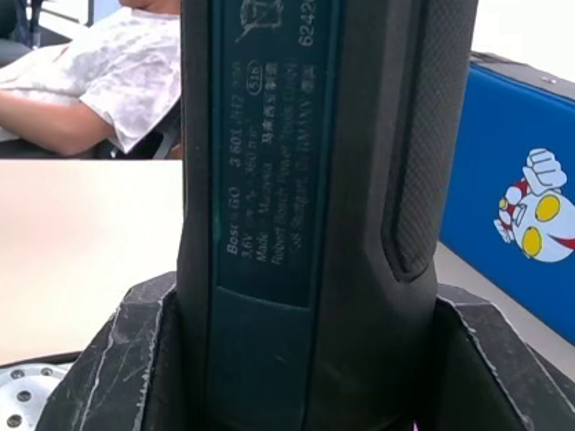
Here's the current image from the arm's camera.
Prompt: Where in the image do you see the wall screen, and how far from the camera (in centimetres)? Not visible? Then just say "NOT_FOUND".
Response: NOT_FOUND

Prompt: What's the depth of the surface at (490, 336) in this frame? Answer in centimetres.
Response: approximately 6.9 centimeters

Prompt: distance camera the person @ (77, 68)
Answer in centimetres. Not visible? Then just say "NOT_FOUND".
Response: approximately 115.1 centimeters

